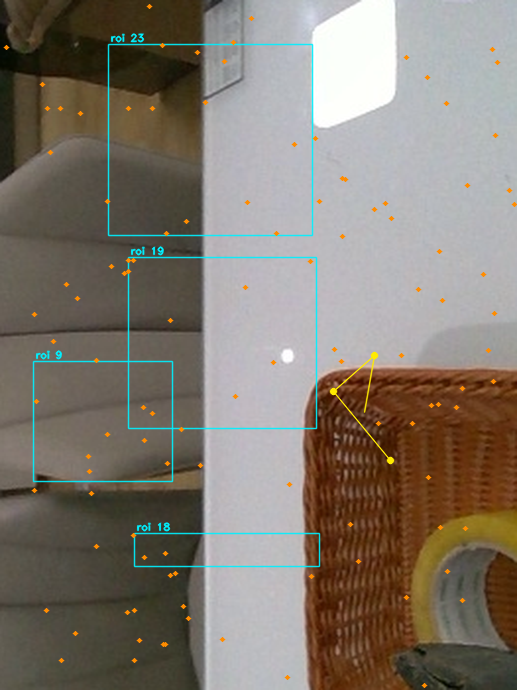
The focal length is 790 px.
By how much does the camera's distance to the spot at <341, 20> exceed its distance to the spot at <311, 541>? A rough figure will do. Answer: 13 cm behind.
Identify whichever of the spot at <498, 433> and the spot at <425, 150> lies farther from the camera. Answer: Probably the spot at <425, 150>.
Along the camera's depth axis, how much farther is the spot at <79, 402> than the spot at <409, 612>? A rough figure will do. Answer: Looks like 47 cm.
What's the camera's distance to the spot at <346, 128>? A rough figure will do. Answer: Roughly 65 cm from the viewpoint.
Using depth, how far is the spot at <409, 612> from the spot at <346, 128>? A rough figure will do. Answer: It comes to 38 cm.
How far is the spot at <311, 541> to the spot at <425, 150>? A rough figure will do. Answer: Roughly 29 cm.
